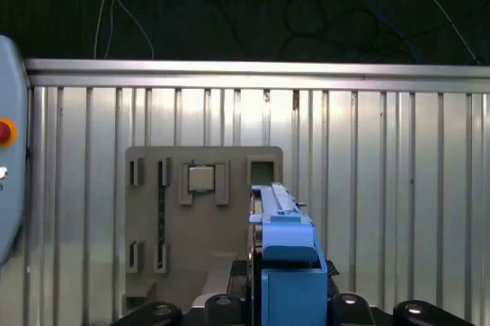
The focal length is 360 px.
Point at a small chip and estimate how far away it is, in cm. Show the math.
Position in the image: (200, 179)
Opposite edges: (201, 165), (201, 191)
Apparent span = 191 − 165 = 26 px
Real span ≈ 3.4 cm
Depth = focal length × real span / apparent span = 360 × 3.4 / 26 = 47.1 cm
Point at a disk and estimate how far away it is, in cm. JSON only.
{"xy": [281, 217], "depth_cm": 13.8}
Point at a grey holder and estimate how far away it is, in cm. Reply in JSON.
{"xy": [164, 217], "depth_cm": 47.0}
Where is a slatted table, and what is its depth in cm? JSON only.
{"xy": [421, 207], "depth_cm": 48.7}
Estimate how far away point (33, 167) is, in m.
0.48
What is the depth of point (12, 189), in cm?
44.3
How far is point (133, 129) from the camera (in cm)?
48.4
